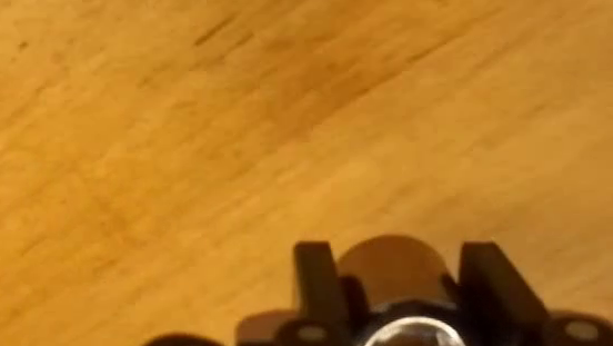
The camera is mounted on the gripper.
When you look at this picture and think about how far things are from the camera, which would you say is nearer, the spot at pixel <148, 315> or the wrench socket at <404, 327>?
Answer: It looks like the wrench socket at <404, 327> is nearer.
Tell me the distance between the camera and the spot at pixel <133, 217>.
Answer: I'd say 8.8 inches.
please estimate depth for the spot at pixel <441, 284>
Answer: It's roughly 6.1 inches from the lens.
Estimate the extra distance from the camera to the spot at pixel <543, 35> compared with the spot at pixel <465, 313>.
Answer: The spot at pixel <543, 35> is farther by 2.2 inches.
